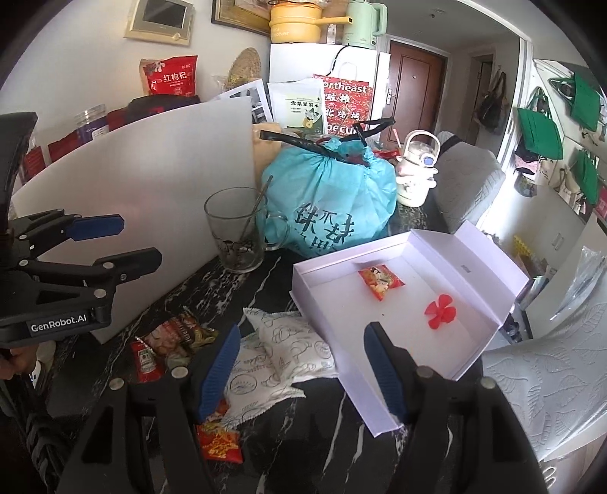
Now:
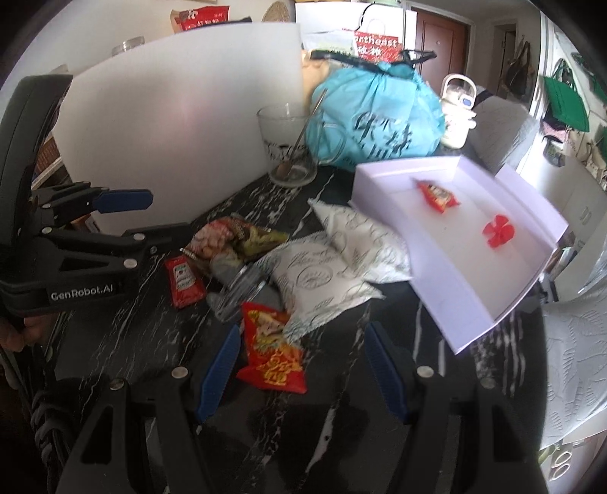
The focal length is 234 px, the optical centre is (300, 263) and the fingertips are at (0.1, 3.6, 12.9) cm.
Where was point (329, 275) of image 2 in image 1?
[254, 384]
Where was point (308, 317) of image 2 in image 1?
[239, 414]
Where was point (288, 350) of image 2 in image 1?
[225, 435]
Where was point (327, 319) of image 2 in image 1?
[255, 414]
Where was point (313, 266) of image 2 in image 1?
[243, 375]
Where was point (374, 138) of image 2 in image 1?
[315, 232]
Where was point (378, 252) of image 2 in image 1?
[294, 369]
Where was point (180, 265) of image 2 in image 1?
[143, 350]
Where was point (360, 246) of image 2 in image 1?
[284, 357]
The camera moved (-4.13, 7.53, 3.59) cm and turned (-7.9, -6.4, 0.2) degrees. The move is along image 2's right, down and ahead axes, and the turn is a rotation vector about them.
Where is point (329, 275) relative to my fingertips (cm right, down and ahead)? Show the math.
Match in image 1: (254, 384)
Lens distortion: too large to triangulate
Estimated depth ≈ 17.5 cm
Right of the camera = (x - centre x) * depth / focal length = (329 - 300) * 17.5 / 234 = 2.2 cm
Down from the camera = (y - centre y) * depth / focal length = (275 - 263) * 17.5 / 234 = 0.9 cm
Offset = (right, down, depth) - fingertips = (2.2, 0.9, 17.5) - (0.1, 3.6, 12.9) = (2.1, -2.7, 4.6) cm
Is that point where the fingertips would close? no
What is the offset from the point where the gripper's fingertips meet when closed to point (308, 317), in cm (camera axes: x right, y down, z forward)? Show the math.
Match in image 1: (239, 414)
Lens distortion: too large to triangulate
Estimated depth ≈ 16.8 cm
Right of the camera = (x - centre x) * depth / focal length = (308 - 300) * 16.8 / 234 = 0.6 cm
Down from the camera = (y - centre y) * depth / focal length = (317 - 263) * 16.8 / 234 = 3.9 cm
Offset = (right, down, depth) - fingertips = (0.6, 3.9, 16.8) - (0.1, 3.6, 12.9) = (0.5, 0.3, 3.9) cm
Is that point where the fingertips would close? no
